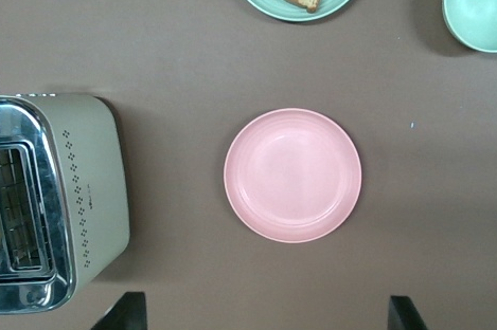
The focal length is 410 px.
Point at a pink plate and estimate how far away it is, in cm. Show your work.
Position in the image: (291, 164)
Edge pixels: (224, 176), (360, 176)
Apparent size = 360 - 224 = 136 px
Physical size: about 20.0 cm
Depth = focal length * physical size / apparent size = 410 * 20.0 / 136 = 60.3 cm
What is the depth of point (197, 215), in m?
0.63
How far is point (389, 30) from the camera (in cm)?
57.7
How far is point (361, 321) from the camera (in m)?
0.65
